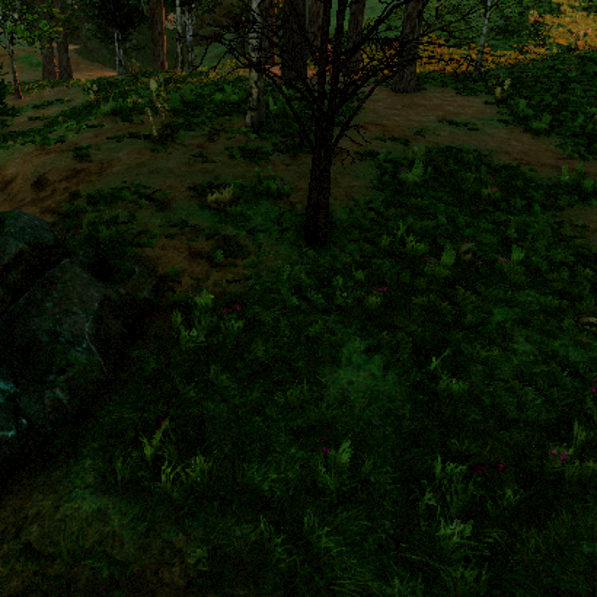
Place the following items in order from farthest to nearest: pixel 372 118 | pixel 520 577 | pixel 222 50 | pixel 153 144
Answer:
pixel 222 50 → pixel 372 118 → pixel 153 144 → pixel 520 577

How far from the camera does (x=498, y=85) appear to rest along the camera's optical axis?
14.8 m

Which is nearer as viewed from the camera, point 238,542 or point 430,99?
point 238,542

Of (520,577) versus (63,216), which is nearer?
(520,577)

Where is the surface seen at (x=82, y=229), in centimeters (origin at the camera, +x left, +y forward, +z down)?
(275, 616, -92)

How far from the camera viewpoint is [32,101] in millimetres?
22776

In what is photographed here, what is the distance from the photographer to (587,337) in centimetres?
435

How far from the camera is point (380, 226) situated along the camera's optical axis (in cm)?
634

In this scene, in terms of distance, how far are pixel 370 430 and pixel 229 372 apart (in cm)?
131

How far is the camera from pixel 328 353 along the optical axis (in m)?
4.32

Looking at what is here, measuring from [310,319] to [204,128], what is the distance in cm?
685

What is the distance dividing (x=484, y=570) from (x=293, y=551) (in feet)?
3.57

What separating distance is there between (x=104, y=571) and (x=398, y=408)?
214cm

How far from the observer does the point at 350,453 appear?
3.17 metres

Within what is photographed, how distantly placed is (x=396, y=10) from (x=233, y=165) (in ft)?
99.6

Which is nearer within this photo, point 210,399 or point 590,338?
point 210,399

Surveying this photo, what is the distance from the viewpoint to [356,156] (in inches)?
342

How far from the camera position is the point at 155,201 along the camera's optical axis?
6.90 meters

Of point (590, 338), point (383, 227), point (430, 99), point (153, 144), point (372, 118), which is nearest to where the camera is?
point (590, 338)

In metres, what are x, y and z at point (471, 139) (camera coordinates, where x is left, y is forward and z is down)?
(-4.14, 10.54, -3.84)

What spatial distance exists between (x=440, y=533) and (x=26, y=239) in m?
3.88

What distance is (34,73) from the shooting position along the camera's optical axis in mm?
35890

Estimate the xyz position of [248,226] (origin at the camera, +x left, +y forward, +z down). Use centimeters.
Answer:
(66, 631, -100)
